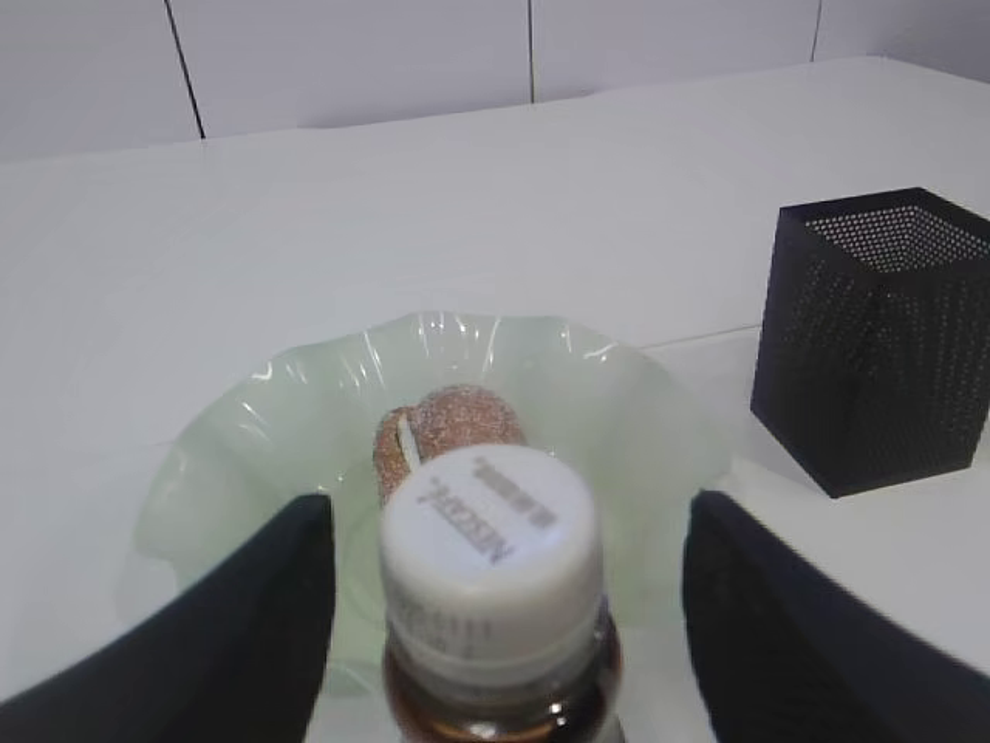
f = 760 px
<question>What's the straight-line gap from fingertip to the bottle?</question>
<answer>From the fingertips, the distance to the bottle comes to 1.0 inches.</answer>
